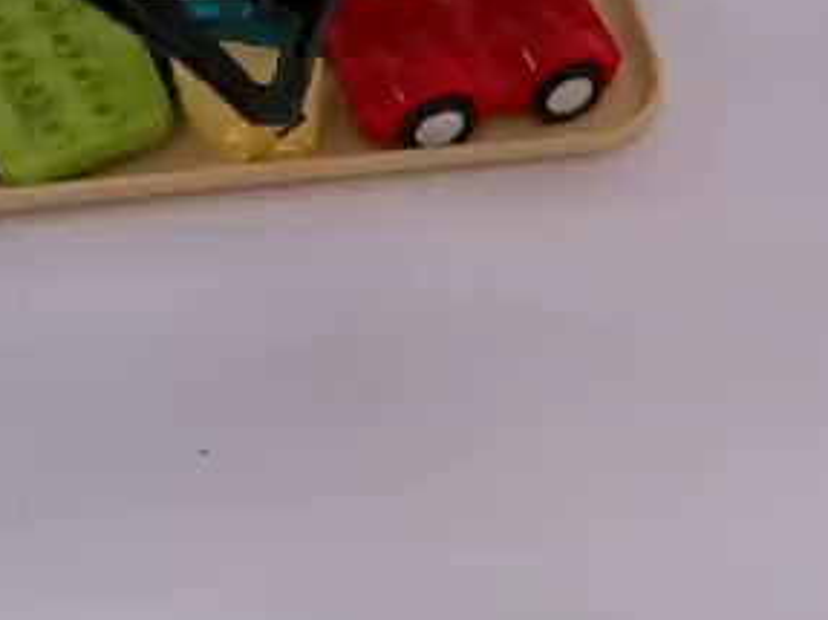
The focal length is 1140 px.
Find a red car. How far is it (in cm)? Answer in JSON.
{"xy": [431, 62], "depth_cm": 36.5}
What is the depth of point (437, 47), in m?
0.369
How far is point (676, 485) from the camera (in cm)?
34.0
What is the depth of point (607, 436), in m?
0.345
